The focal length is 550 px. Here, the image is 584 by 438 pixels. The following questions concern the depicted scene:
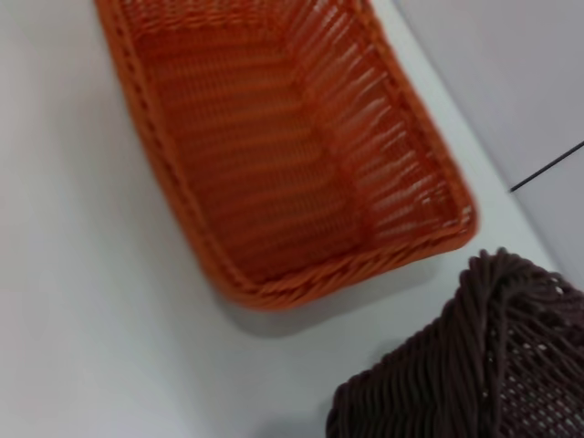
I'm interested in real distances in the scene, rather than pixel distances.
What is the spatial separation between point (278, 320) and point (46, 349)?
150mm

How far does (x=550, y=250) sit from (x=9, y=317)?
50.6 cm

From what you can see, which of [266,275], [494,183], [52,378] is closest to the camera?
[52,378]

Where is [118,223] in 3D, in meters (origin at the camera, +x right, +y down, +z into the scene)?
(-0.123, 0.002, 0.380)

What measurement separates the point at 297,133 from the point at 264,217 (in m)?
0.090

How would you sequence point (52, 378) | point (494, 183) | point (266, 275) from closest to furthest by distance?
point (52, 378) → point (266, 275) → point (494, 183)

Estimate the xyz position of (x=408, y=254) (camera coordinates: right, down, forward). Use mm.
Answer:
(76, 23, 383)

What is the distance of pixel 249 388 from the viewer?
36.9 centimetres

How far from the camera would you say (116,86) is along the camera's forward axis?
0.423 meters

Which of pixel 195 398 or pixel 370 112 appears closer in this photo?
pixel 195 398

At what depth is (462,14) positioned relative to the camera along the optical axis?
23.47 inches

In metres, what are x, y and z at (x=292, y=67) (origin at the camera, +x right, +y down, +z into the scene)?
(-0.005, -0.140, 0.505)

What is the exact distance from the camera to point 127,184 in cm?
39.4

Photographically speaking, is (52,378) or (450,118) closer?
(52,378)

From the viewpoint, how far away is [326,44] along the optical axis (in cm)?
49.5

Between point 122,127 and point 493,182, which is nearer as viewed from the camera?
point 122,127

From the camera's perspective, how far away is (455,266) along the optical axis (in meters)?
0.487

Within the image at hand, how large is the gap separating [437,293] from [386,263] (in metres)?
0.120

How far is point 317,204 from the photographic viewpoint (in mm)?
453

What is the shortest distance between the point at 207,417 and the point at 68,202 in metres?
0.169

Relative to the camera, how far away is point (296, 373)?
1.265 ft

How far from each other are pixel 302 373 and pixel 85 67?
0.278m

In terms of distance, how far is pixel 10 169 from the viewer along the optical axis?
36.6 centimetres
